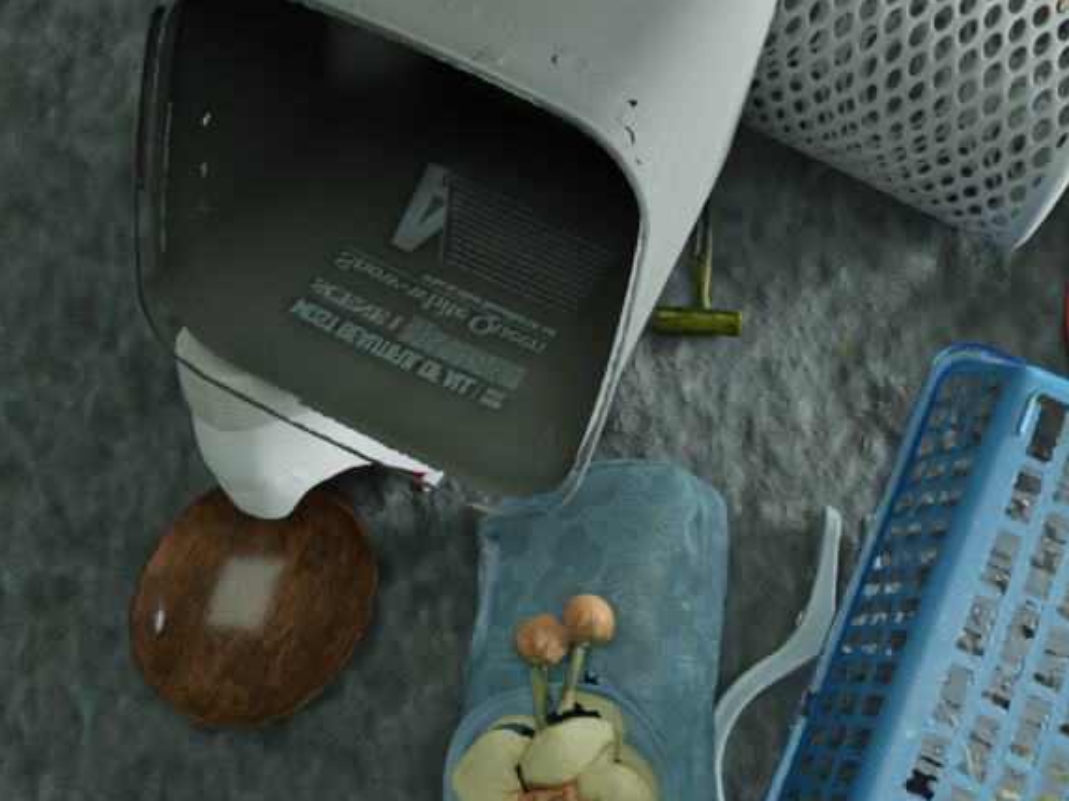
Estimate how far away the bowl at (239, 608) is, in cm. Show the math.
Opposite edges: (131, 608), (372, 608)
Actual span ≈ 10.9 cm
Apparent span = 372 - 131 = 241 px
Focal length ≈ 1710 px
Distance from the camera = focal length · actual span / apparent span = 1710 · 10.9 / 241 = 77.3 cm
